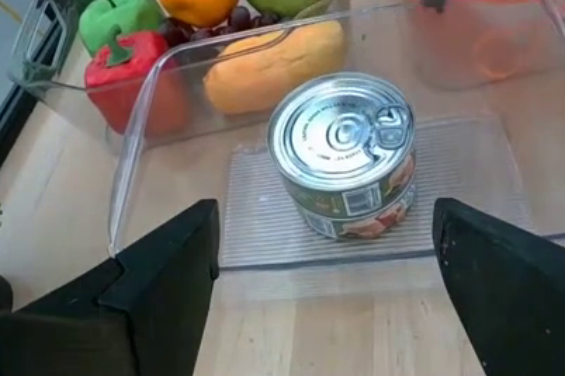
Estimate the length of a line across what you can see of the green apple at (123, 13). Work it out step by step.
Physical size ~ 7.4 cm
Edge pixels: (78, 33), (156, 0)
Apparent size = sqrt((156 - 78)**2 + (33 - 0)**2) = 85 px
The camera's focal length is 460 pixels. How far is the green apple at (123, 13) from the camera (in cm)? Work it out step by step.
Distance = focal length * physical size / apparent size = 460 * 7.4 / 85 = 40.0 cm
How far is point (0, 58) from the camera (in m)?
2.19
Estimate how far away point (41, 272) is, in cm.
34.9
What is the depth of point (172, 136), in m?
0.38
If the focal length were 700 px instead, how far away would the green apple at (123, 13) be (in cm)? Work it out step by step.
Distance = focal length * physical size / apparent size = 700 * 7.4 / 85 = 60.9 cm
